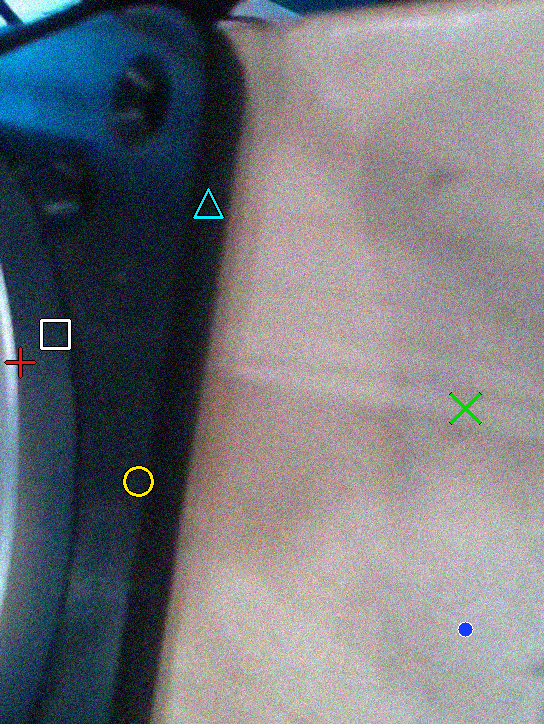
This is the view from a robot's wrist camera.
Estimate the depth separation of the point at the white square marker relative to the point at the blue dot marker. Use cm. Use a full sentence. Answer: The front-to-back separation from the point at the blue dot marker back to the point at the white square marker is 3.3cm.
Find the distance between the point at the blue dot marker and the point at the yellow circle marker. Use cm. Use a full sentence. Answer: The estimated distance from the point at the yellow circle marker to the point at the blue dot marker is 4.6cm.
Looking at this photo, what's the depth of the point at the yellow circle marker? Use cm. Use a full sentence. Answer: The camera sees the point at the yellow circle marker at a depth of 13.3cm.
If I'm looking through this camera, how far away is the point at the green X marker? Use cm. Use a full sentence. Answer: The distance between the lens and the point at the green X marker is 10.5cm.
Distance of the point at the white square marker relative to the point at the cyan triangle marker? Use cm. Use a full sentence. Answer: As the crow flies, the point at the cyan triangle marker to the point at the white square marker is 2.6cm.
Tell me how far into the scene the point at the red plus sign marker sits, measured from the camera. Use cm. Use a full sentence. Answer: In camera coordinates, the point at the red plus sign marker has a depth of 13.5cm.
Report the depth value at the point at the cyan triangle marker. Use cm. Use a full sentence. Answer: The camera sees the point at the cyan triangle marker at a depth of 13.2cm.
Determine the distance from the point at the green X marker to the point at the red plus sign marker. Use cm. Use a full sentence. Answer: A string stretched from the point at the green X marker to the point at the red plus sign marker would measure 5.7cm.
